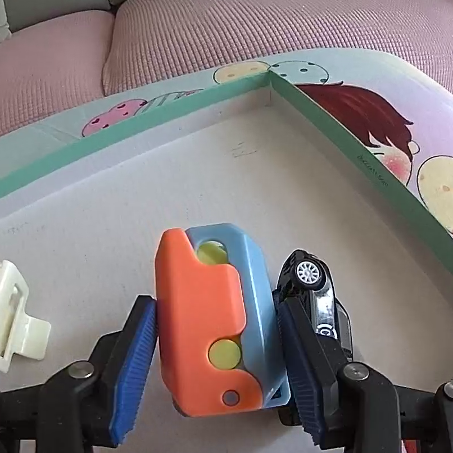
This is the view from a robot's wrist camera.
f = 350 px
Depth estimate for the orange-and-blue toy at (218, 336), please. Somewhere near 10.5 centimetres.
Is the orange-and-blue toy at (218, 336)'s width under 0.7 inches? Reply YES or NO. NO
